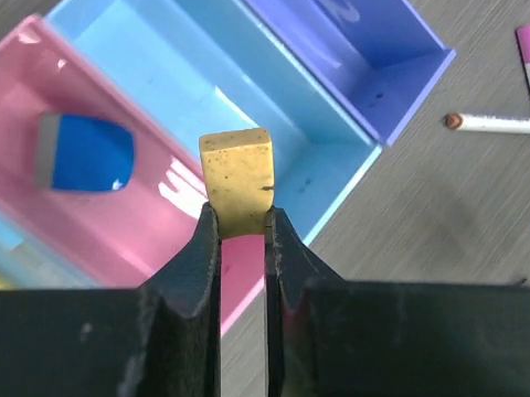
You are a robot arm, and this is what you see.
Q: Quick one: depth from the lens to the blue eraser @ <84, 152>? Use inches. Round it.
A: Roughly 9 in
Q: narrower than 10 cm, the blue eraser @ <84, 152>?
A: Yep
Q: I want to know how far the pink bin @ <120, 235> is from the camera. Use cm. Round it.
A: Roughly 27 cm
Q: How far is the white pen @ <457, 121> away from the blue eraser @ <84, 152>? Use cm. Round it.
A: Roughly 28 cm
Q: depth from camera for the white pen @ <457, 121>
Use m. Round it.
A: Roughly 0.34 m
